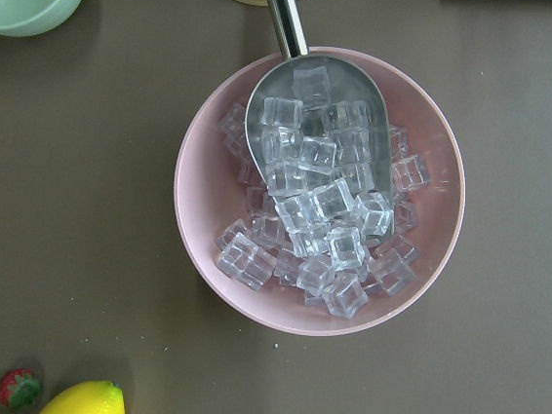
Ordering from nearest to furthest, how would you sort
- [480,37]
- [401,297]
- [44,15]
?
1. [401,297]
2. [44,15]
3. [480,37]

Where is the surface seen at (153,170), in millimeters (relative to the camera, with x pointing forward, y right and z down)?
(415, -112, -33)

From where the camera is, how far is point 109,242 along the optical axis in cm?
41.3

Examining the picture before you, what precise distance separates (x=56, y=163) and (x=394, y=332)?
0.34 meters

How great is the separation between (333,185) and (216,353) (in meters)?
0.19

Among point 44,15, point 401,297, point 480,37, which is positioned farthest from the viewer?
point 480,37

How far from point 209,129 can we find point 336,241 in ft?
0.41

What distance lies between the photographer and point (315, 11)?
0.42 meters

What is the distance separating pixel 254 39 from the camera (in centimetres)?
41.8

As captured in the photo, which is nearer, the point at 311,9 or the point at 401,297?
the point at 401,297

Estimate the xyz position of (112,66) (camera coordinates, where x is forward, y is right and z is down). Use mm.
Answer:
(424, -153, -132)

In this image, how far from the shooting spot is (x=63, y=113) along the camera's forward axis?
423mm

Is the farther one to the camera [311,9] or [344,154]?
[311,9]

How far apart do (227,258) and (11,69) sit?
0.956 feet

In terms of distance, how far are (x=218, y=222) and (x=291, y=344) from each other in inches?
5.02

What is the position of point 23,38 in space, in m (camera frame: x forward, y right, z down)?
(0.431, -0.241, -0.161)

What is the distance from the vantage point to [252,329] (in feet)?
1.31

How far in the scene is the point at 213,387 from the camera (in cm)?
39.9

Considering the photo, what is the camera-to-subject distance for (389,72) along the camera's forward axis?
31.2 centimetres

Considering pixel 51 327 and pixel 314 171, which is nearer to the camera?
pixel 314 171

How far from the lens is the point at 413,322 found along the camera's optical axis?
392 millimetres

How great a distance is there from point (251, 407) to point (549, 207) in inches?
12.36

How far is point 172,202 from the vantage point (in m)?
0.41
